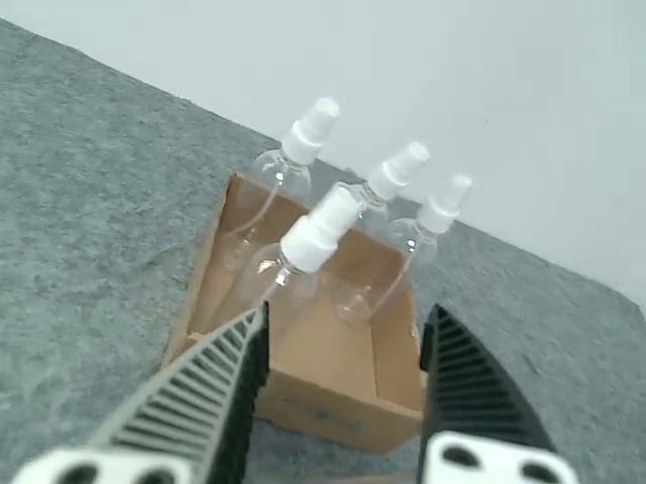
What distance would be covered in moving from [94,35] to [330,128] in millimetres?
295

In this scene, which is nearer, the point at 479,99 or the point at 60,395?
the point at 60,395

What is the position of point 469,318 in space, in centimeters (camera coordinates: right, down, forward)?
(15.1, 7.7, 46.9)

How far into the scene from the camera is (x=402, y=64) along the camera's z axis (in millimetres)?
477

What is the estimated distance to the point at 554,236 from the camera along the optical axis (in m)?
0.682

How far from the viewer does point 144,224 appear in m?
0.337

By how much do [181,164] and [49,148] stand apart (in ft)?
0.327

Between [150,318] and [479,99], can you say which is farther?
[479,99]

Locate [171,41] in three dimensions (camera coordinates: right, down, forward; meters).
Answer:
(-0.146, -0.194, 0.441)

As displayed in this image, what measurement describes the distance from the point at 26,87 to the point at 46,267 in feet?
0.601

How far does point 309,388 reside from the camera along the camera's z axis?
0.251 m

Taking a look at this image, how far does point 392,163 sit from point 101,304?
0.202 m

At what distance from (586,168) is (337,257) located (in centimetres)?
40.2

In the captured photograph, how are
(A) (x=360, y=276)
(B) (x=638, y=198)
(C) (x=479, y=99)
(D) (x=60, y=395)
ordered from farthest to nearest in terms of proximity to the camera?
(B) (x=638, y=198) → (C) (x=479, y=99) → (A) (x=360, y=276) → (D) (x=60, y=395)

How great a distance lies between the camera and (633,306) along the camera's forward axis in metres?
0.723

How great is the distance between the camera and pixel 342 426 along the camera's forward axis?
27.8cm

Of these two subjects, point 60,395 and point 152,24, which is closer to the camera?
point 60,395

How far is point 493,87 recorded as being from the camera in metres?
0.504

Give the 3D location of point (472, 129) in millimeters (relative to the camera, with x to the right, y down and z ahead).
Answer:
(177, -134, 540)

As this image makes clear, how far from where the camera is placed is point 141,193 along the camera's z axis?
35.6cm

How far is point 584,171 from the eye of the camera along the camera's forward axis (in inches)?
23.52

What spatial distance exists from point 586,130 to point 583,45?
112mm

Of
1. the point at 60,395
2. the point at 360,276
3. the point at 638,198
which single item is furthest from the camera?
the point at 638,198
